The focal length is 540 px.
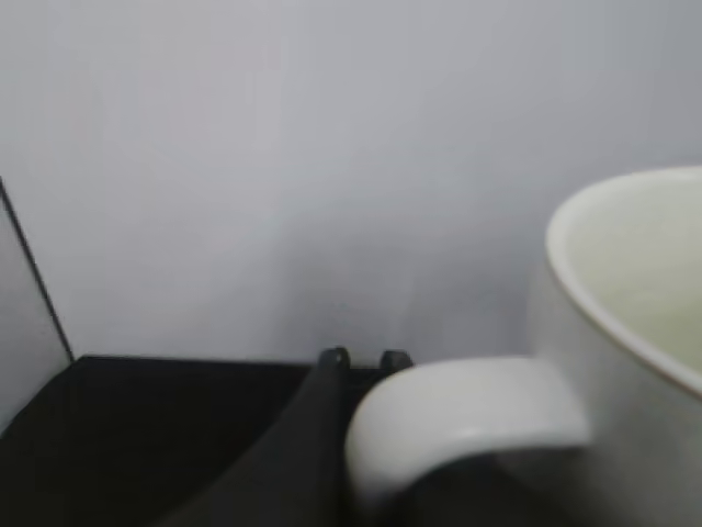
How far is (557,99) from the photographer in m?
0.222

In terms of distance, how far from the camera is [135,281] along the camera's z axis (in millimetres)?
307

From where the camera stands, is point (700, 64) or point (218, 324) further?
point (218, 324)

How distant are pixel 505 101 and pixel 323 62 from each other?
77 mm

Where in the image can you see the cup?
[614,331]

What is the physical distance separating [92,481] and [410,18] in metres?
0.259

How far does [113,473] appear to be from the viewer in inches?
10.61

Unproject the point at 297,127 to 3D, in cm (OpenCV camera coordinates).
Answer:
(-2.4, -5.3, 24.3)

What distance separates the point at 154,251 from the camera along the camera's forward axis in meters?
0.293

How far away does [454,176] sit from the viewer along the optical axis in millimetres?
245

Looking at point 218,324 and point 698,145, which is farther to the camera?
point 218,324

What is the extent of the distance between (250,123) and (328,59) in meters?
0.046

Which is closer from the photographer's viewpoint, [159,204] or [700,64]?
[700,64]

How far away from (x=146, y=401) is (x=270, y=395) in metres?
0.070

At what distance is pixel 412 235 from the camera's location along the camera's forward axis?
0.266 m

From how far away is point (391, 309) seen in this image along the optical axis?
0.965 ft

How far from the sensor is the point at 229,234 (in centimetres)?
27.9

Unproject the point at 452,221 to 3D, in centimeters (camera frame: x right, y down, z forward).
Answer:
(4.9, -1.2, 25.9)
